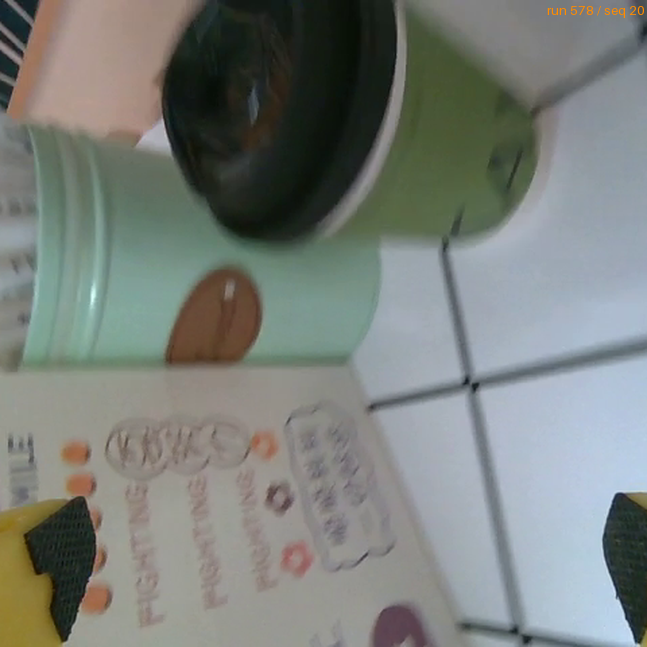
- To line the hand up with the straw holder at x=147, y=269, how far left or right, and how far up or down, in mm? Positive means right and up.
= (-71, 5)
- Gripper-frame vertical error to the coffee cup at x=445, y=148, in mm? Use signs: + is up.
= 50
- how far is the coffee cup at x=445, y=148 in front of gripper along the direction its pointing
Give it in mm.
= 93
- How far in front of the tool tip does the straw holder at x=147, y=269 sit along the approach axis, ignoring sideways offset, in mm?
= 116
